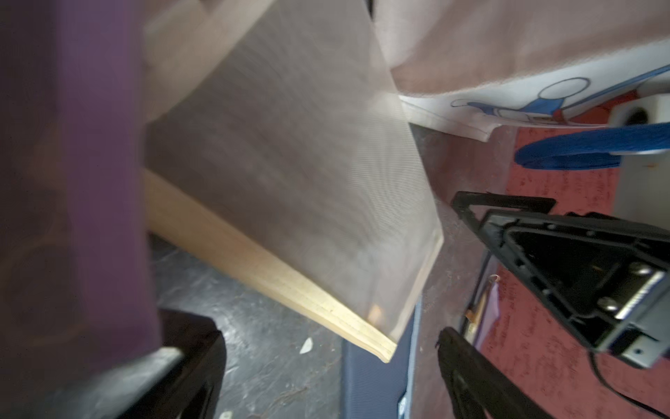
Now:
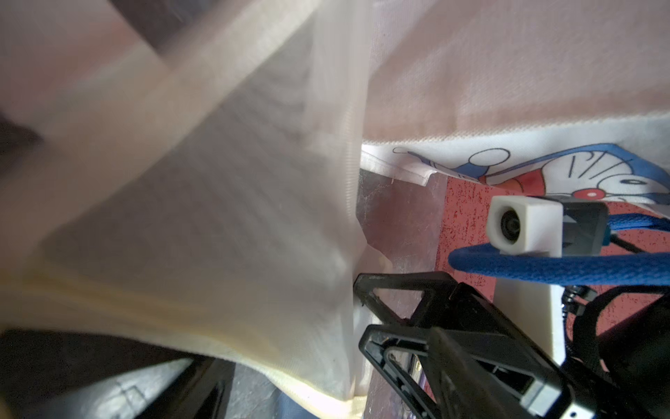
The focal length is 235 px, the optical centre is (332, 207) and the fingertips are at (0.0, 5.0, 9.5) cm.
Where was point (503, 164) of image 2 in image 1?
[583, 93]
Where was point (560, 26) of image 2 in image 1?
out of view
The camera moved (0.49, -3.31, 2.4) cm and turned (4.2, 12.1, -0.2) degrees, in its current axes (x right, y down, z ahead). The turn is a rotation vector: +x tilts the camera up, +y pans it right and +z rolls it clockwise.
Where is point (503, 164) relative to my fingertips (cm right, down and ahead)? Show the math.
In image 1: (583, 93)
Lens distortion: small, but non-square pixels can throw off triangulation
Estimated depth ≈ 15.3 cm
Right of the camera ≈ 11.2 cm
Down from the camera ≈ -2.6 cm
From the fingertips = (right, down, depth) − fingertips = (11.2, -2.6, 15.3) − (0.0, 5.0, 9.5) = (11.2, -7.6, 5.8) cm
Is that point where the fingertips would close? no
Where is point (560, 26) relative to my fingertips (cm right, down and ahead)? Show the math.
In image 1: out of view, so can't triangulate
Estimated depth ≈ 9.1 cm
Right of the camera ≈ 8.9 cm
Down from the camera ≈ -6.6 cm
From the fingertips = (right, down, depth) − fingertips = (8.9, -6.6, 9.1) − (0.0, 5.0, 9.5) = (8.9, -11.6, -0.4) cm
Is that point where the fingertips would close? no
